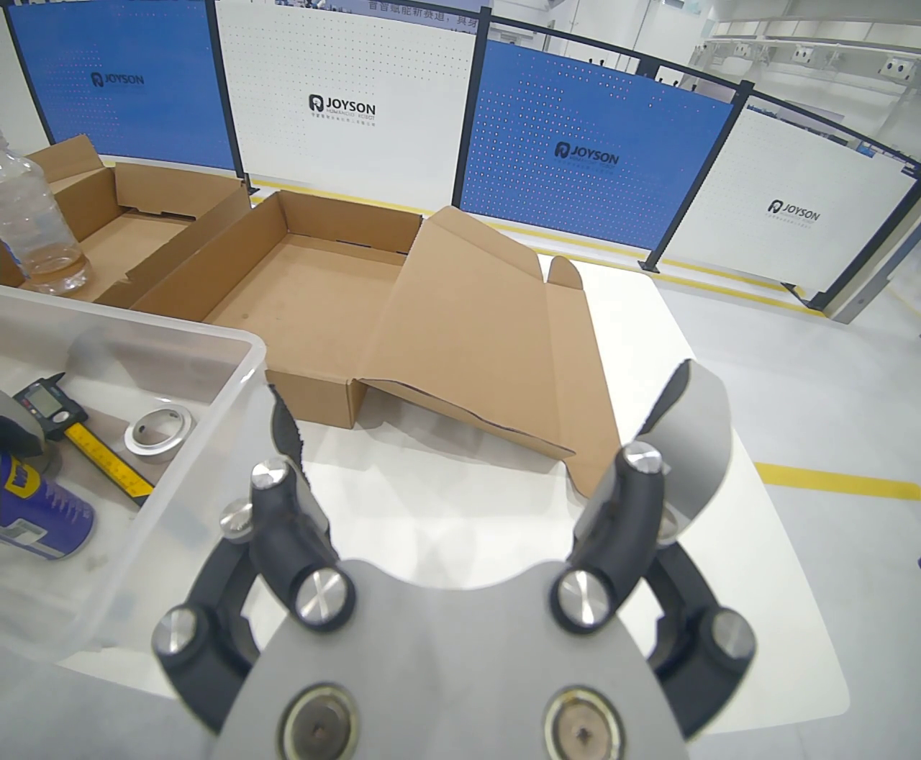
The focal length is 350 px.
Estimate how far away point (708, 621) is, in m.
0.061
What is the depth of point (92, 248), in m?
0.427
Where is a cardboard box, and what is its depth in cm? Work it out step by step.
Position in the image: (458, 328)
Opposite edges: (184, 262), (603, 373)
Apparent span = √((603 − 184)² + (373 − 262)²) = 433 px
True span ≈ 48.0 cm
Distance = focal length × true span ÷ apparent span = 350 × 48.0 ÷ 433 = 38.8 cm
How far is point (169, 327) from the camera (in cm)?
23.9
